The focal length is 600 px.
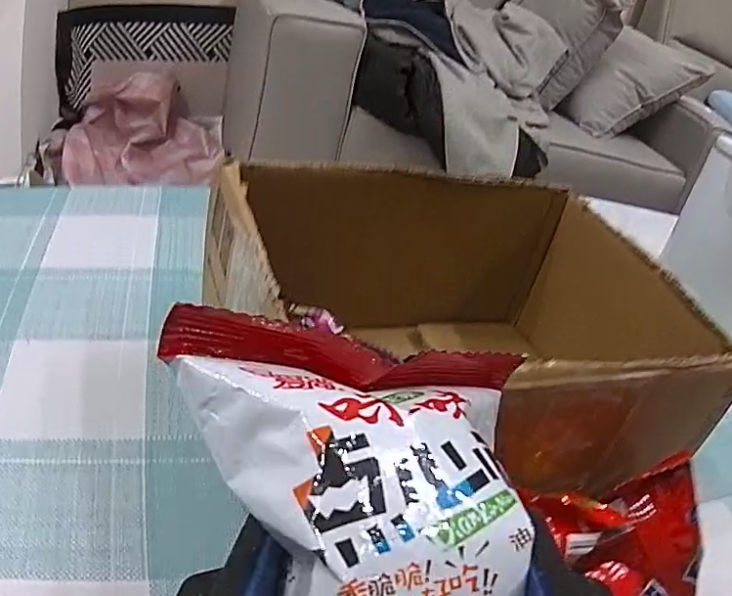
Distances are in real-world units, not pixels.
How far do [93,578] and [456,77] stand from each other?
134.6 centimetres

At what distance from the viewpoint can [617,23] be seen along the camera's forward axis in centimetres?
145.0

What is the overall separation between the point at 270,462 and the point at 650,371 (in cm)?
16.9

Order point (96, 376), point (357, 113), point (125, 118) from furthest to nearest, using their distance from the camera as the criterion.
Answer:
point (125, 118) > point (357, 113) > point (96, 376)

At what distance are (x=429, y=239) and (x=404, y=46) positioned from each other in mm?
1124

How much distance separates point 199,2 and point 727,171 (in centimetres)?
152.1

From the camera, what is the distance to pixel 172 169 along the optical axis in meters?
1.56

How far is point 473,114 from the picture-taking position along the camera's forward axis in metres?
1.30

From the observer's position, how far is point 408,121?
4.348 ft

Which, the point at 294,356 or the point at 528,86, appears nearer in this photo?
the point at 294,356

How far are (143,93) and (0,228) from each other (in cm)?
141.0

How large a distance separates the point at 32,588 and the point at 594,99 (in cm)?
173.3

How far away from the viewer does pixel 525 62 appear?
1.47m

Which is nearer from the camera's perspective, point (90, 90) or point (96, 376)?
point (96, 376)

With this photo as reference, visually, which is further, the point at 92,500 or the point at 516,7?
the point at 516,7

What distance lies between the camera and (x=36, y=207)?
0.45 m

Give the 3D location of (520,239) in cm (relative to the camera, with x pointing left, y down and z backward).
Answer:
(-9.7, -3.8, -37.1)

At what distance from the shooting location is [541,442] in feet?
0.69

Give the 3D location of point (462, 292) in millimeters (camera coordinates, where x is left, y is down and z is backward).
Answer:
(-62, -4, -381)

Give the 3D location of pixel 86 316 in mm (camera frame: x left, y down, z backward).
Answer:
(175, 8, -348)

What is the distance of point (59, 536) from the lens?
22.0cm

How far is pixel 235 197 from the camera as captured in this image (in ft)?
0.86

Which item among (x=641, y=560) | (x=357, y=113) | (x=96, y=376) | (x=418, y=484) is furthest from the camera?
(x=357, y=113)
